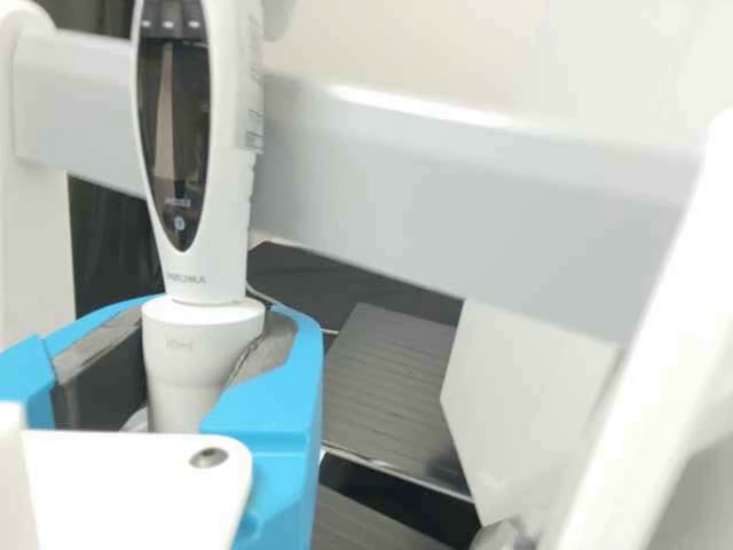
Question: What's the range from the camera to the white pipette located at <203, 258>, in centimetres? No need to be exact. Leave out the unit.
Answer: 11

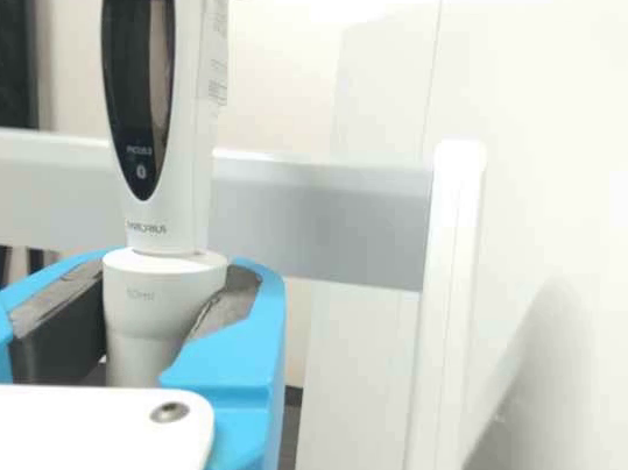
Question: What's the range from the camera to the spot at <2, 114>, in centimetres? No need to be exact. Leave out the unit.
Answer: 95

